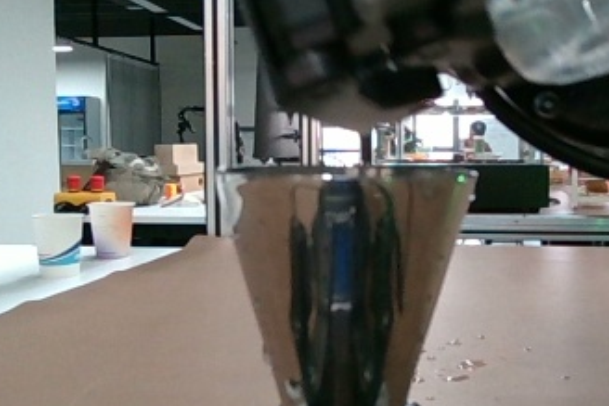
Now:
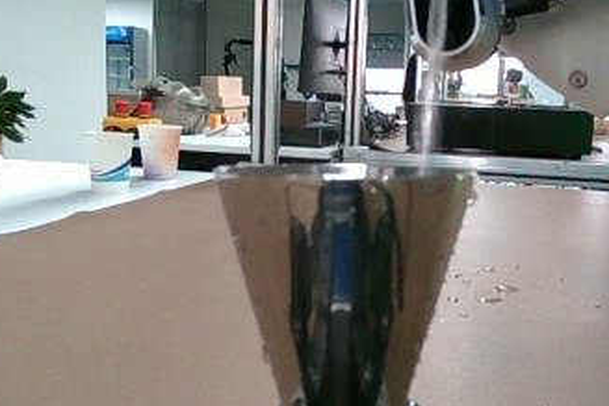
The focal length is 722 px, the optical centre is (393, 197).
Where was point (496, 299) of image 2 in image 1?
[463, 376]
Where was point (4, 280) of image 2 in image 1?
out of view
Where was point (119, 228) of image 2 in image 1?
[68, 319]
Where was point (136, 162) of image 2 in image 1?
[87, 241]
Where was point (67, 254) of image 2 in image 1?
[11, 353]
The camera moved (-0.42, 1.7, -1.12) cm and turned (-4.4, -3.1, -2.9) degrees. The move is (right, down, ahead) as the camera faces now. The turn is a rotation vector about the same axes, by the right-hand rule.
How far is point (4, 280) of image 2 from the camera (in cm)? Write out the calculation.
Match in image 1: out of view, so can't triangulate
Depth by eye ≈ 52.4 cm
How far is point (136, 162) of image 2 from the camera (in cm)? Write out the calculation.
Match in image 1: (87, 241)
Lens distortion: small
Corrected for the turn = (87, 241) rotated by (4.4, 3.1, 2.9) degrees = (132, 171)
Parallax in y = 171 - 162 = 9 px, too small to triangulate
Depth by eye ≈ 117.3 cm
